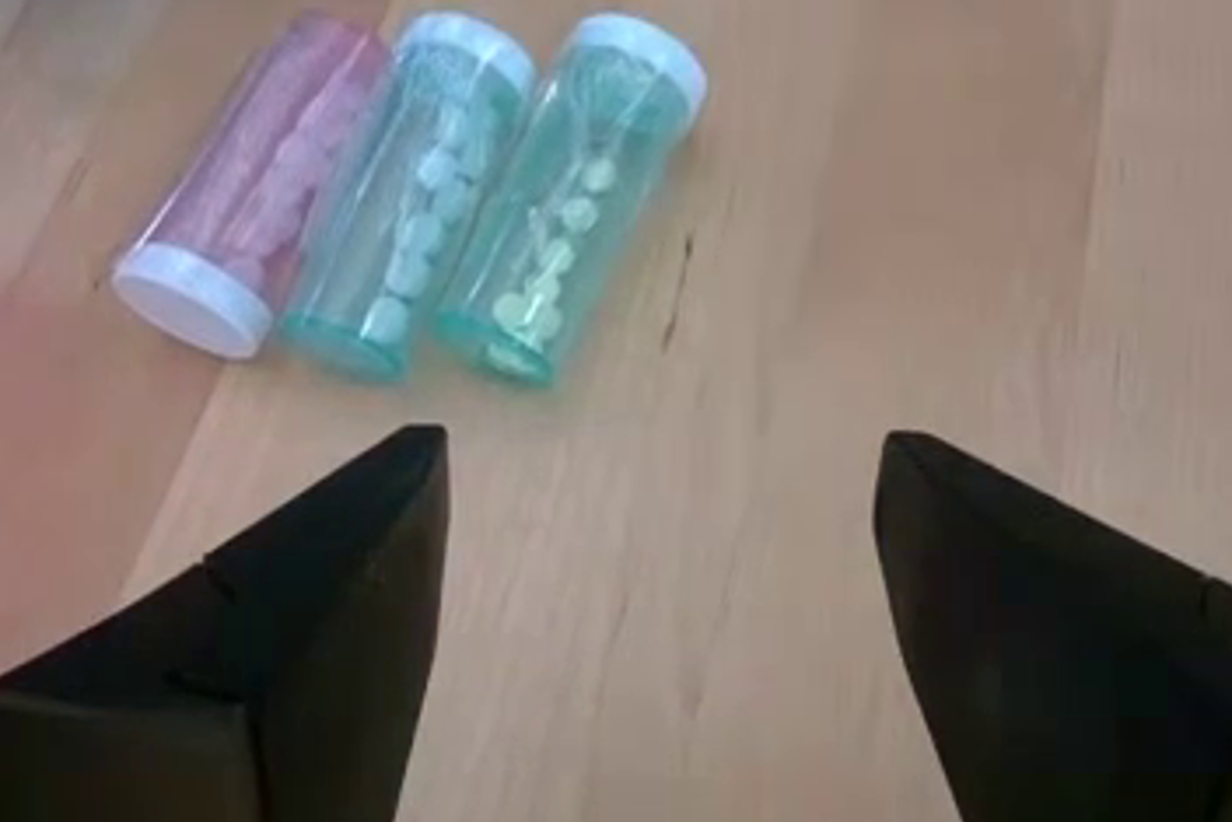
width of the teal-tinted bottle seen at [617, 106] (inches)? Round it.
1
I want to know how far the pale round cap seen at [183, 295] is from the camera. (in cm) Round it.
19
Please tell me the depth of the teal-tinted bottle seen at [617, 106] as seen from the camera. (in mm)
198
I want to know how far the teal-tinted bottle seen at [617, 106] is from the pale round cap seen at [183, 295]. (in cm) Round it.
8
